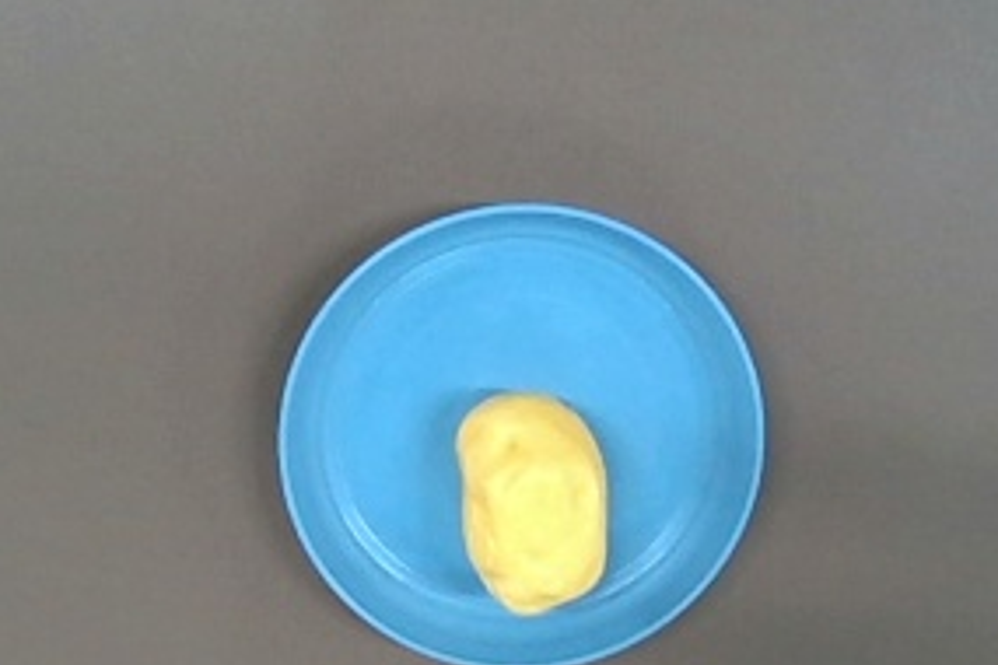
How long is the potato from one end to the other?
8.7 centimetres
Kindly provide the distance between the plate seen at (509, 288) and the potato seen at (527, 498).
8.7 centimetres
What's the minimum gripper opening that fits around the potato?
5.7 centimetres
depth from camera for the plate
55.3 centimetres
